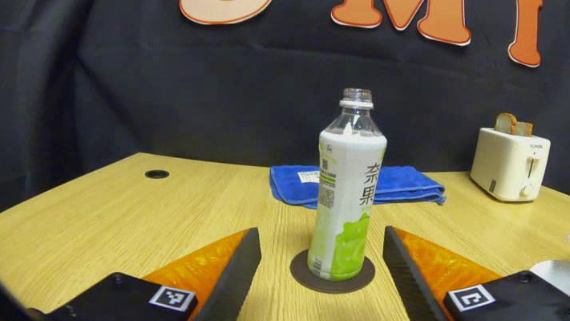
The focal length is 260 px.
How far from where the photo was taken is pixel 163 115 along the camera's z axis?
619 millimetres

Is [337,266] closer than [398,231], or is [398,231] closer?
[398,231]

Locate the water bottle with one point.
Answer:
(345,193)

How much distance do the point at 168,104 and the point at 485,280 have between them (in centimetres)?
69.6

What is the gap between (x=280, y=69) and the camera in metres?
0.555

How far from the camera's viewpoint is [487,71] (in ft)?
1.625

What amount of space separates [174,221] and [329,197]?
0.246 meters

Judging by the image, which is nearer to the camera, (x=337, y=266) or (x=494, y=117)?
(x=337, y=266)

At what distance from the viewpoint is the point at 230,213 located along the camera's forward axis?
393 mm

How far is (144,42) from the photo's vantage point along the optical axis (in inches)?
22.04

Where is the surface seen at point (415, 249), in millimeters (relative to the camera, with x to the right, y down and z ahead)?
(64, 55, 112)

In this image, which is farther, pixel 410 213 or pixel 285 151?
pixel 285 151

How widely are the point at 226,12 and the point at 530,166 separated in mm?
813

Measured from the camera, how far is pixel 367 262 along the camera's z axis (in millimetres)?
266

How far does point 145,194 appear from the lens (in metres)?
0.409

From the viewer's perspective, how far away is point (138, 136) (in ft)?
2.098

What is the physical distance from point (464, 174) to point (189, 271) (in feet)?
2.466

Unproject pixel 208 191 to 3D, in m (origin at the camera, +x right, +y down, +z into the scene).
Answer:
(-0.145, 0.069, 0.468)
